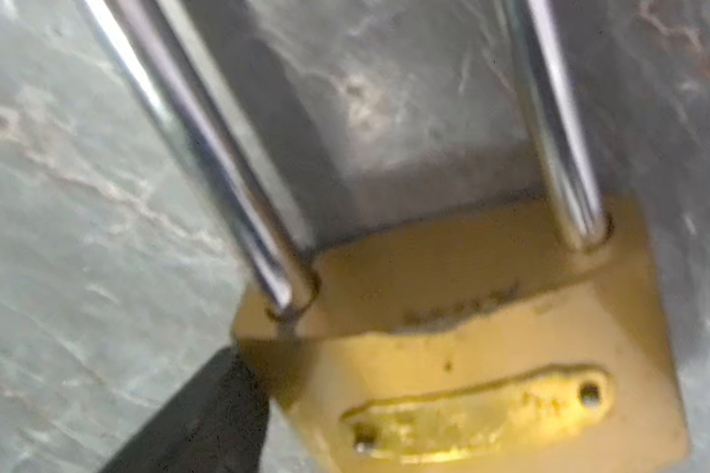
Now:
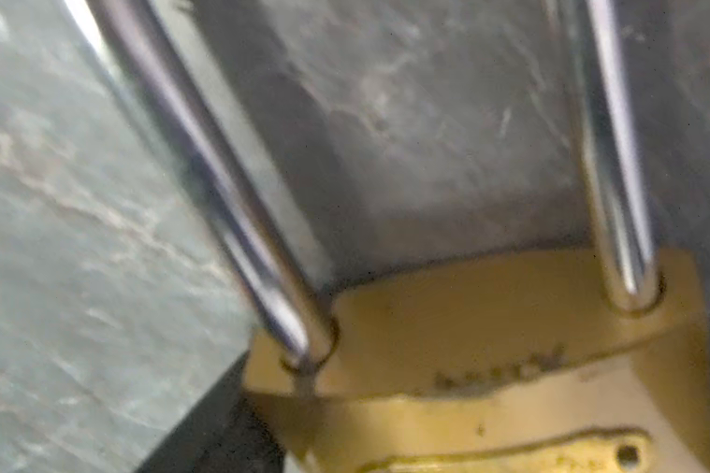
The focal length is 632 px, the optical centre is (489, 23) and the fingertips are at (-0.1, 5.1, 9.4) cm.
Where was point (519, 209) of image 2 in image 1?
[482, 165]
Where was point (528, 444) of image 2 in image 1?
[493, 381]
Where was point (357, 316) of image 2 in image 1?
[336, 268]
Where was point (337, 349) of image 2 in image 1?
[317, 298]
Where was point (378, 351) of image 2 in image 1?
[353, 297]
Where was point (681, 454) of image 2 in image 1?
[642, 395]
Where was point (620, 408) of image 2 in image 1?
[577, 342]
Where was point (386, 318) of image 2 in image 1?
[362, 268]
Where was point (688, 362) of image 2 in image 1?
[638, 296]
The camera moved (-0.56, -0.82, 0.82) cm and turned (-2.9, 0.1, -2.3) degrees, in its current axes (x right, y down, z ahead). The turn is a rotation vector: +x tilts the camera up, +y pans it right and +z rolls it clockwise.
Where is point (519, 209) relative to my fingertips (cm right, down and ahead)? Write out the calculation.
Match in image 1: (482, 165)
Lens distortion: small
With the camera's turn undone = (482, 165) rotated by (2.9, -0.1, 2.3) degrees = (476, 131)
Parallax in y = 131 - 209 = -78 px
Pixels from centre = 131 - 23 = 108 px
Depth = (focal length × move down - pixels from centre × move ahead) / parallax = (632 × (-0.82) - 108 × 0.82) / (-78) = (-518.24 - 88.56) / (-78) = -606.8 / (-78) = 7.8 cm
Right of the camera ≈ 0.4 cm
Down from the camera ≈ 2.1 cm
Offset = (right, down, depth) - fingertips = (0.4, 2.1, 7.8) - (-0.1, 5.1, 9.4) = (0.5, -3.0, -1.6) cm
Is that point where the fingertips would close? no
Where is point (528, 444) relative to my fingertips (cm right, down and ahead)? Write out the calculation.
Match in image 1: (493, 381)
Lens distortion: small
With the camera's turn undone = (493, 381) rotated by (2.9, -0.1, 2.3) degrees = (478, 340)
Parallax in y = 340 - 444 = -104 px
Pixels from centre = 340 - 23 = 317 px
Depth = (focal length × move down - pixels from centre × move ahead) / parallax = (632 × (-0.82) - 317 × 0.82) / (-104) = (-518.24 - 259.94) / (-104) = -778.18 / (-104) = 7.5 cm
Right of the camera ≈ 0.4 cm
Down from the camera ≈ 4.7 cm
Offset = (right, down, depth) - fingertips = (0.4, 4.7, 7.5) - (-0.1, 5.1, 9.4) = (0.5, -0.4, -1.9) cm
Is that point where the fingertips would close? maybe
